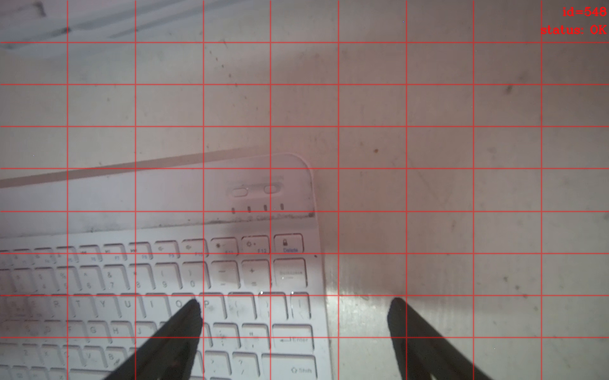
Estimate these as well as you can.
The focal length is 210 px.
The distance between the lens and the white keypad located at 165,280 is 0.125 meters.
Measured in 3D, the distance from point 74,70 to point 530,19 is 0.209 meters.
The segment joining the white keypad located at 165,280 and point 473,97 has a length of 0.177 meters.
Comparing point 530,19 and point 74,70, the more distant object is point 74,70.
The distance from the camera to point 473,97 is 0.089 meters.
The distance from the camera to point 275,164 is 0.104 meters.
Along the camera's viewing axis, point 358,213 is 0.103 meters out.
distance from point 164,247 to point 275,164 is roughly 0.079 meters
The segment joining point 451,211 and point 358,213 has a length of 0.041 meters.
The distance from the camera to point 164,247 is 0.121 meters.
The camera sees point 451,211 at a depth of 0.097 meters.
